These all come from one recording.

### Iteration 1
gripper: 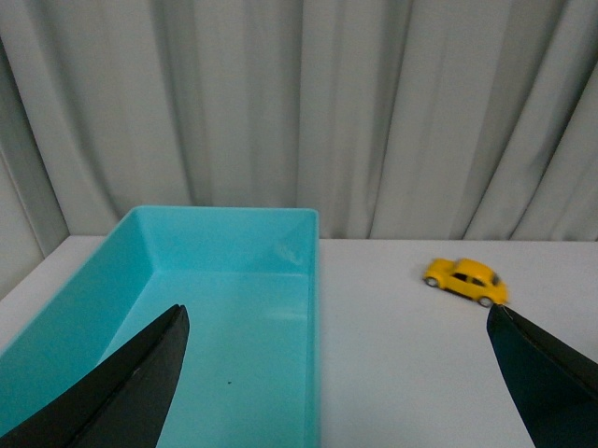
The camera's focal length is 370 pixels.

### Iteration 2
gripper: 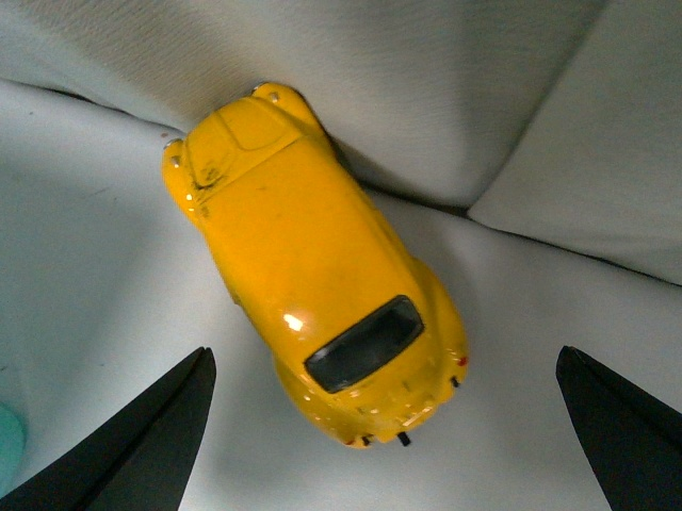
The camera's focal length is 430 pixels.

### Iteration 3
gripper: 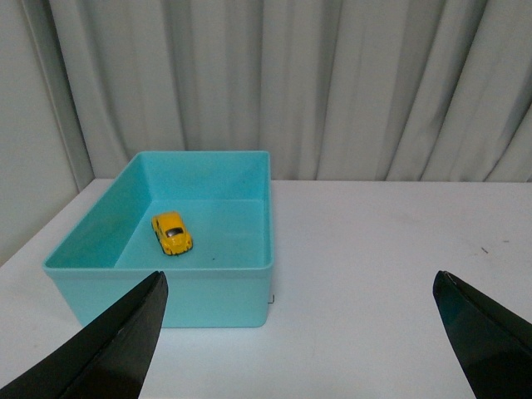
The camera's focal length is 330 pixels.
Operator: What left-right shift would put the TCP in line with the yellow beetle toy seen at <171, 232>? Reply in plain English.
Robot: Maybe 0.146 metres to the left.
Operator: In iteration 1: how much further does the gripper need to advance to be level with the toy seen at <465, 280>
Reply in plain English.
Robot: Approximately 0.305 metres.
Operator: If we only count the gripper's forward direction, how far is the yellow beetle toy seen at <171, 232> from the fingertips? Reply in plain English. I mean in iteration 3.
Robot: 0.323 metres along the approach axis.
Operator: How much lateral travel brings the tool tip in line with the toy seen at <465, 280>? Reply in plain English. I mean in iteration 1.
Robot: 0.208 metres to the right, roughly.
